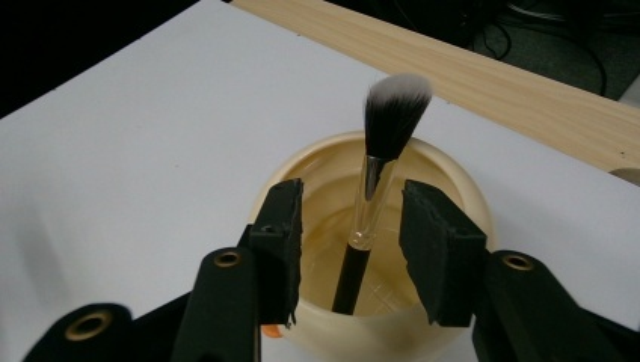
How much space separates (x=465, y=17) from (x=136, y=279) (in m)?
1.388

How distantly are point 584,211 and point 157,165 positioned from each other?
13.42 inches

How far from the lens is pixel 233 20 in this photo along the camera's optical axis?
43.2cm

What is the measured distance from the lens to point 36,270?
26.7cm

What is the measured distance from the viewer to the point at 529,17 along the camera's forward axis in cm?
134.2

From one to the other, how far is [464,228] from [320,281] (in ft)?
0.483

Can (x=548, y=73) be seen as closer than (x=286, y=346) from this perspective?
No

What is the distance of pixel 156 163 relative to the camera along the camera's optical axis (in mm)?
310

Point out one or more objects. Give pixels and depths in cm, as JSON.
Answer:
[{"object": "fluffy makeup brush", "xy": [376, 180], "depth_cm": 14.2}]

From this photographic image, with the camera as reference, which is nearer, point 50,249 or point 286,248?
point 286,248

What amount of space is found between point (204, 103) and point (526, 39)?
1420 millimetres

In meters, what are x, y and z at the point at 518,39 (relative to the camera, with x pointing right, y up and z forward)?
(0.796, 0.564, 1.303)

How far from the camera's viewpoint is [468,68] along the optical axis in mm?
333

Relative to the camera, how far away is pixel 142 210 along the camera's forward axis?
0.281 metres

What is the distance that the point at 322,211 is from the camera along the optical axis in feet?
0.624

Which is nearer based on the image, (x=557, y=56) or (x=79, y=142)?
(x=79, y=142)

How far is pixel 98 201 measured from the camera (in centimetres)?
29.7

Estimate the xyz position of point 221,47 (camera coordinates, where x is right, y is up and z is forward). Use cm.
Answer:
(-12.0, 16.3, 40.0)
